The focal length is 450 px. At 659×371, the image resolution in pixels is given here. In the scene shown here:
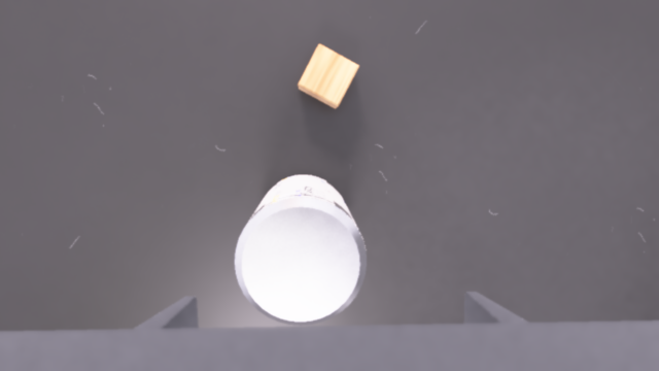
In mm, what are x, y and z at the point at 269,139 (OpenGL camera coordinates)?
(-45, 34, -332)

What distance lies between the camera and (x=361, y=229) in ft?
1.127

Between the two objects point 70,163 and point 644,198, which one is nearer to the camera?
point 70,163

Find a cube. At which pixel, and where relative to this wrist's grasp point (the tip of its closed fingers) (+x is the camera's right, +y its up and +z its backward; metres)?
(327,76), offset (-0.001, 0.106, -0.184)

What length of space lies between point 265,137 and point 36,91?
166mm

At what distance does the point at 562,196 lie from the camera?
348 mm

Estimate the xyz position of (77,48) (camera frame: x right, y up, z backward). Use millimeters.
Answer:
(-180, 97, -318)

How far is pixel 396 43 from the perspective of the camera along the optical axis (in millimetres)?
328

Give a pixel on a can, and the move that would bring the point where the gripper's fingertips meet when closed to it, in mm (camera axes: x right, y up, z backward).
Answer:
(301, 254), offset (-14, 0, -104)

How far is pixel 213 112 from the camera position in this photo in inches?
12.89

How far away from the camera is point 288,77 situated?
32.7 centimetres

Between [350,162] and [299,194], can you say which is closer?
[299,194]

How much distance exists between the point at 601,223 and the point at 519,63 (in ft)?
0.468

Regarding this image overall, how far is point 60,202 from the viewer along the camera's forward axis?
33.0 cm

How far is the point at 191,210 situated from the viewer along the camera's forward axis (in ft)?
1.100

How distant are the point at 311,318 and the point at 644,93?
1.015 feet

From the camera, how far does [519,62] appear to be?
1.096 ft

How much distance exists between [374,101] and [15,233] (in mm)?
284
